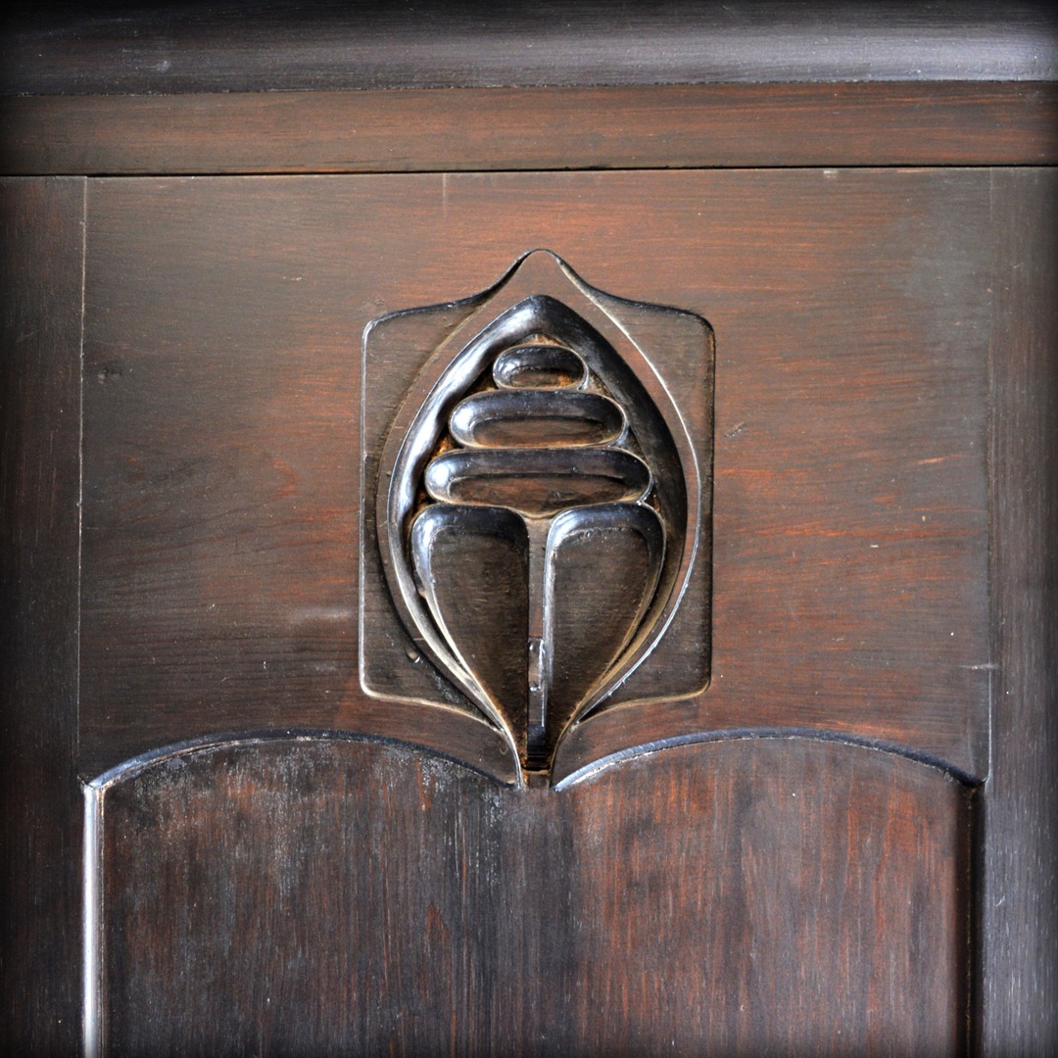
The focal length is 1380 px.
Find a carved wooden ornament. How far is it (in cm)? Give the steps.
Position in the image: (542, 501)
Opposite edges: (529, 771), (551, 255)
Apparent size = sqrt((551 - 529)**2 + (771 - 255)**2) = 516 px
Physical size ~ 17.5 cm
Depth = focal length * physical size / apparent size = 1380 * 17.5 / 516 = 46.8 cm
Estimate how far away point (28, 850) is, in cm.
46.7
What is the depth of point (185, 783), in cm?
46.9
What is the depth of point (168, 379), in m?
0.472
